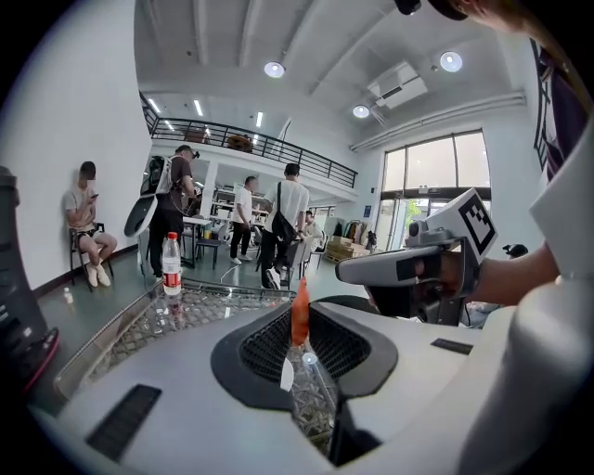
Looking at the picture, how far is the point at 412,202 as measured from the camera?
3625 millimetres

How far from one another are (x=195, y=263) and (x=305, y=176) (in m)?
4.089

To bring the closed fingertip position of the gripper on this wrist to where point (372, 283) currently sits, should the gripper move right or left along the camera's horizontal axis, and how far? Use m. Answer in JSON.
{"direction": "right", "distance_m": 0.064}

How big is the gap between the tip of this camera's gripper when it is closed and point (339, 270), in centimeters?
4.9

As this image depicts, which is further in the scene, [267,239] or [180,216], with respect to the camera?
[267,239]

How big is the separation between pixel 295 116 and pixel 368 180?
12.140ft

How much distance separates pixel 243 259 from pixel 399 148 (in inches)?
243.59

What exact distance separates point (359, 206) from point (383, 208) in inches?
38.35

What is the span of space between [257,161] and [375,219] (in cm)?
444.6

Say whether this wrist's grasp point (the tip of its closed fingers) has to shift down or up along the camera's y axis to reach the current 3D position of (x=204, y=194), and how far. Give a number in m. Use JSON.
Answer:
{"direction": "up", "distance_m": 1.247}

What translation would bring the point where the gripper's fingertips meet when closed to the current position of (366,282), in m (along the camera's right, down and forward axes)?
(0.058, -0.009, 0.015)

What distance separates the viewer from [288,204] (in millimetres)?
1614

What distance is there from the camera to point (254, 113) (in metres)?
4.595

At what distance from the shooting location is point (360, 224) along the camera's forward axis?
4.756 meters

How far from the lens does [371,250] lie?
173.13 inches

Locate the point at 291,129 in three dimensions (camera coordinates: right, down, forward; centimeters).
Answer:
(-22.5, -413.6, 461.1)

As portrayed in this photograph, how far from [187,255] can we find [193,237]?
851mm

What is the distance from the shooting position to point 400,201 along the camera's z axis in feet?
12.225

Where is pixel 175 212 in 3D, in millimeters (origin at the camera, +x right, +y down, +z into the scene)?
(-1251, -245, 1162)

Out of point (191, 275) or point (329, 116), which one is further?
point (329, 116)

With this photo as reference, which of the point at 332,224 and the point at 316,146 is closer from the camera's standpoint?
the point at 316,146

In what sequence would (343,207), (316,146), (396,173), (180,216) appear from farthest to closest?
(343,207) > (316,146) > (396,173) > (180,216)

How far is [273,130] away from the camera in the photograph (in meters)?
5.452

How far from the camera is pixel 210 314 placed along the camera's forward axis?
15.17 inches

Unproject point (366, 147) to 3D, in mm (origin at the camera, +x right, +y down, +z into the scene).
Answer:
(2765, -3639, 4772)

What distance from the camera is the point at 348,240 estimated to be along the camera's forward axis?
14.741 feet

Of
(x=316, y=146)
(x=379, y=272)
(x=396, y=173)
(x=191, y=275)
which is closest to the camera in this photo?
(x=379, y=272)
